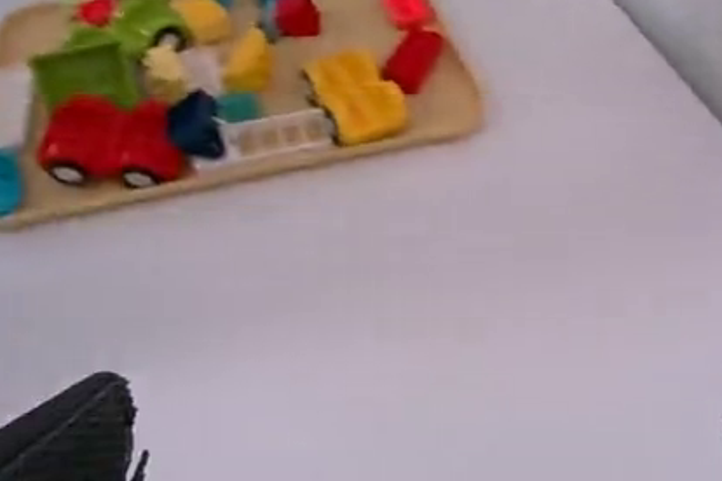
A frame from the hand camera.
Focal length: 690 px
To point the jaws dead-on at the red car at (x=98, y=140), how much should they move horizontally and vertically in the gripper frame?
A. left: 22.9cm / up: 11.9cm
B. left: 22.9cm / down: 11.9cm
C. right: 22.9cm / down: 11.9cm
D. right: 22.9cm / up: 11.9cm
B
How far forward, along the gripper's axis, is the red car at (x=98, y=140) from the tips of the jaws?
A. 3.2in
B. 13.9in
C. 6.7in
B
